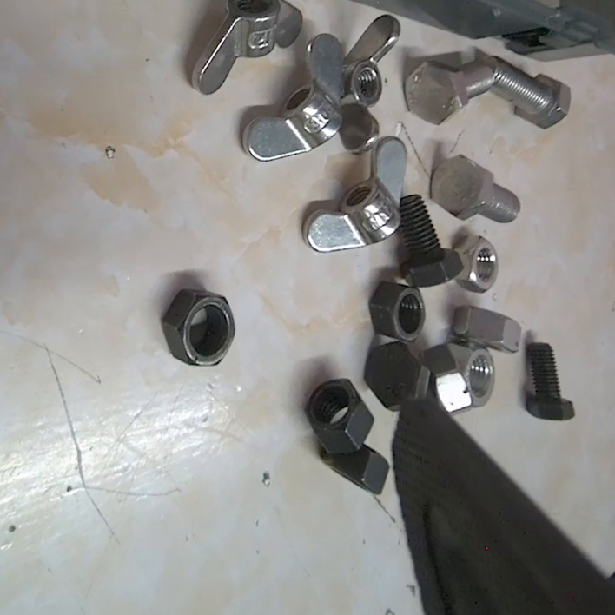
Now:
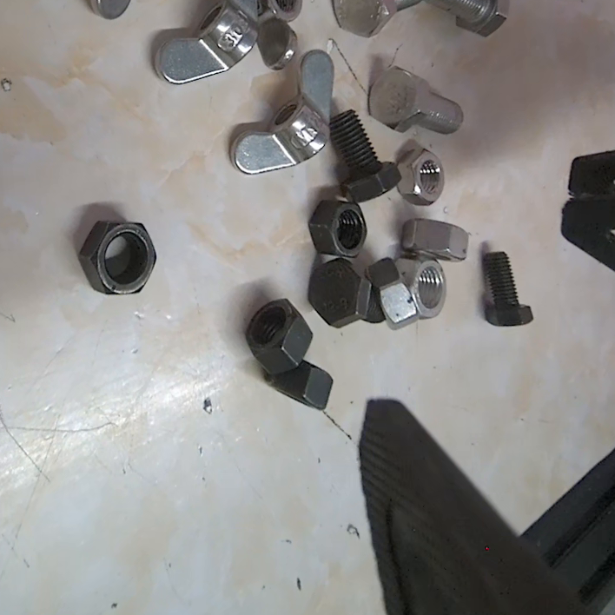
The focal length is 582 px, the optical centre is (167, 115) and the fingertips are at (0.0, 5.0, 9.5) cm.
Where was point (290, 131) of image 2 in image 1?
[363, 214]
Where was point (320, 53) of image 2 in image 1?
[394, 139]
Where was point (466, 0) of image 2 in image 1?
[529, 93]
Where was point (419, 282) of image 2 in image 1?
[470, 370]
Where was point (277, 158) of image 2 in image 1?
[347, 238]
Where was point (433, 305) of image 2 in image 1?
[481, 394]
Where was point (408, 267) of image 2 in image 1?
[460, 354]
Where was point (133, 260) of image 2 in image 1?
[210, 330]
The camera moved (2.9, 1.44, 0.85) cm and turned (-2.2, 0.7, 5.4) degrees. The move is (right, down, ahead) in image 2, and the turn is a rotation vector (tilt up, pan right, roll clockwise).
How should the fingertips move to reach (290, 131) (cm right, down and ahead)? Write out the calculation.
Same point in image 1: (363, 214)
Lens distortion: small
Corrected for the turn = (363, 214) rotated by (2.2, -0.7, -5.4) degrees = (361, 172)
Disparity in x = 361 - 290 = 71 px
Pixels from centre = 361 - 167 = 194 px
Depth = (focal length * move right - pixels from centre * move ahead) / disparity = (582 * 2.9 - 194 * 0.85) / 71 = (1687.8 - 164.9) / 71 = 1522.9 / 71 = 21.4 cm
Right of the camera = (x - centre x) * depth / focal length = (290 - 167) * 21.4 / 582 = 4.5 cm
Down from the camera = (y - centre y) * depth / focal length = (131 - 115) * 21.4 / 582 = 0.6 cm
From the fingertips = (right, down, depth) - fingertips = (4.5, 0.6, 21.4) - (0.0, 5.0, 9.5) = (4.5, -4.4, 11.9) cm
Between the fingers? no
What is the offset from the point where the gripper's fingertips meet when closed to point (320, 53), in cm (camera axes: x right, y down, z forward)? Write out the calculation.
Same point in image 1: (394, 139)
Lens distortion: small
Corrected for the turn = (394, 139) rotated by (2.2, -0.7, -5.4) degrees = (386, 96)
Disparity in x = 386 - 320 = 66 px
Pixels from centre = 386 - 167 = 219 px
Depth = (focal length * move right - pixels from centre * move ahead) / disparity = (582 * 2.9 - 219 * 0.85) / 66 = (1687.8 - 186.15) / 66 = 1501.65 / 66 = 22.8 cm
Right of the camera = (x - centre x) * depth / focal length = (320 - 167) * 22.8 / 582 = 6.0 cm
Down from the camera = (y - centre y) * depth / focal length = (53 - 115) * 22.8 / 582 = -2.4 cm
From the fingertips = (right, down, depth) - fingertips = (6.0, -2.4, 22.8) - (0.0, 5.0, 9.5) = (6.0, -7.4, 13.3) cm
Between the fingers? no
